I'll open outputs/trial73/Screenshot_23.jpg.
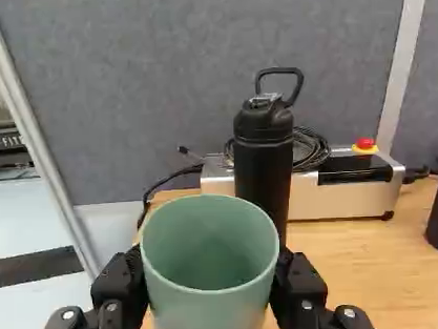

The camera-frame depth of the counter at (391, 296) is 31.6 cm.
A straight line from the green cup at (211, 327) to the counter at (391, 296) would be 32.4 cm long.
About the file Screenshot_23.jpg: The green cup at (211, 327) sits 11.0 cm from the camera.
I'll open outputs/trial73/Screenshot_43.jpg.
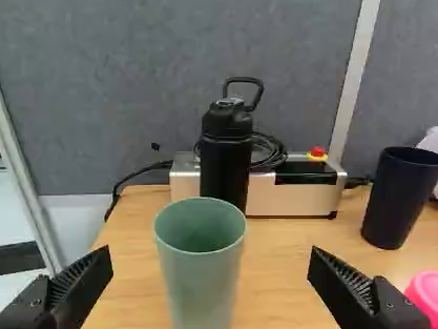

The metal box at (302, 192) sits 49.9 cm from the camera.
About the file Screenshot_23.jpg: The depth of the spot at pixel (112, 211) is 71.6 cm.
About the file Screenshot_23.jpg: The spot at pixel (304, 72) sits 57.4 cm from the camera.
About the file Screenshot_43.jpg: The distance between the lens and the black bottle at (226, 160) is 33.4 cm.
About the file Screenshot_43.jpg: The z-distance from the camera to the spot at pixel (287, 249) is 43.4 cm.
